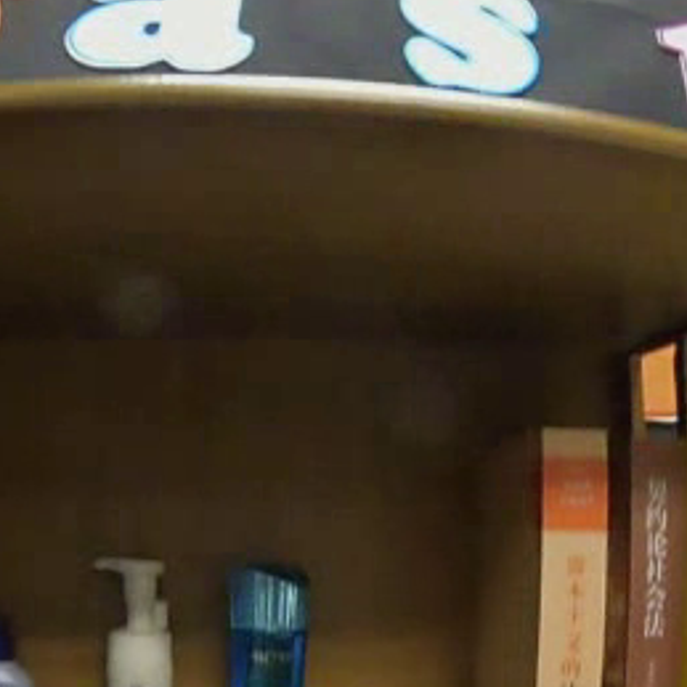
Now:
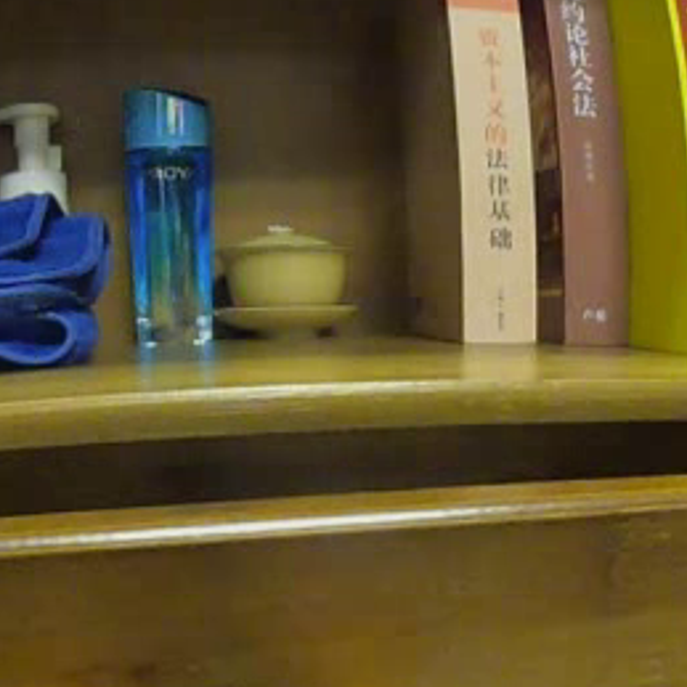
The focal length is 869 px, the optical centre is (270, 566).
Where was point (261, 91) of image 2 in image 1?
[354, 546]
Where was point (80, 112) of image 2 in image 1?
[184, 563]
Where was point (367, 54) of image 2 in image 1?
[453, 502]
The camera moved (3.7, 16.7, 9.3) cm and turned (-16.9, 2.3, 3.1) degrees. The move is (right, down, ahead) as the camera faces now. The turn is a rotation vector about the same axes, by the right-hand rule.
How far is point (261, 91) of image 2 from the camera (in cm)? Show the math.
Same point in image 1: (354, 546)
Lens distortion: too large to triangulate
Depth by eye: about 51.2 cm
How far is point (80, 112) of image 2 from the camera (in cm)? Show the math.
Same point in image 1: (184, 563)
Lens distortion: too large to triangulate
Depth by eye: about 50.2 cm
